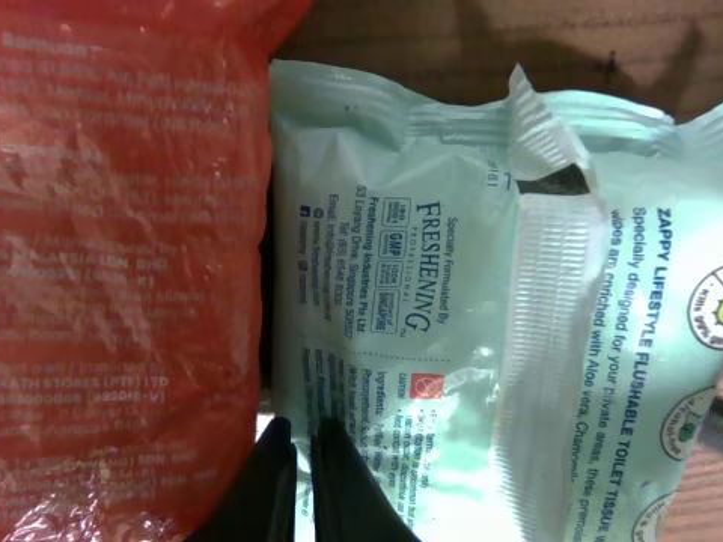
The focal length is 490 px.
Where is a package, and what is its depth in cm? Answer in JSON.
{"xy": [404, 210], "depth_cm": 7.0}
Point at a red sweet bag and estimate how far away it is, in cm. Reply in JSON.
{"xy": [42, 157], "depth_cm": 5.2}
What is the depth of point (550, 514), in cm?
7.6
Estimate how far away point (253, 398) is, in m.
0.07
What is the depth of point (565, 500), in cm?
7.4
